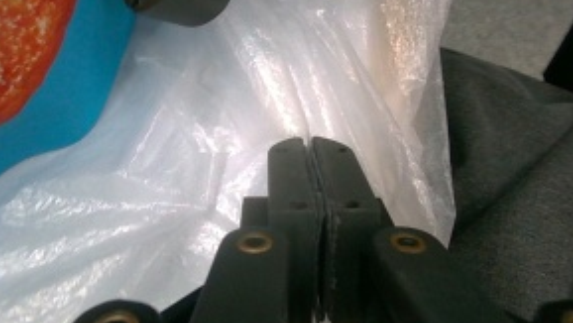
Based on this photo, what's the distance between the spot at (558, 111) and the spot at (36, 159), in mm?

Approx. 244 mm.

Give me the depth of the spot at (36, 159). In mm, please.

Approx. 95 mm.

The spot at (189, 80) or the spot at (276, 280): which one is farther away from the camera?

The spot at (189, 80).

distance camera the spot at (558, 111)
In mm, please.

Approx. 232 mm.

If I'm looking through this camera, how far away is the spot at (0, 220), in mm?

Approx. 89 mm.

